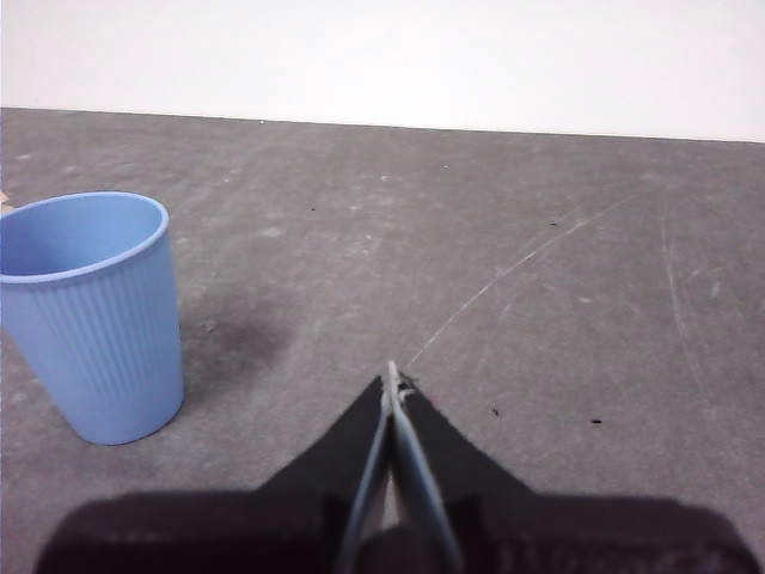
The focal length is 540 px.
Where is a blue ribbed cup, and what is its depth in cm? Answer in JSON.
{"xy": [89, 304], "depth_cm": 22.1}
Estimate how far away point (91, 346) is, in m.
0.233
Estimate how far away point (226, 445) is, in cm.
27.2
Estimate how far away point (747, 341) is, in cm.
34.6
